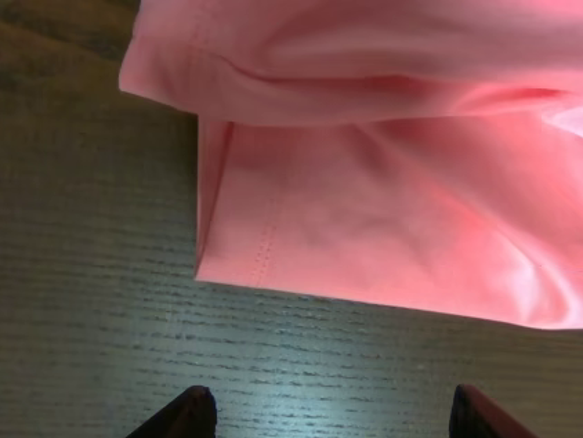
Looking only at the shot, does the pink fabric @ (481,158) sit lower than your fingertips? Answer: no
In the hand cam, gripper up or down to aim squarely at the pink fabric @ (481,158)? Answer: up
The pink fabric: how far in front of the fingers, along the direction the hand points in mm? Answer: 73 mm
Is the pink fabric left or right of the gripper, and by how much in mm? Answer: right 51 mm
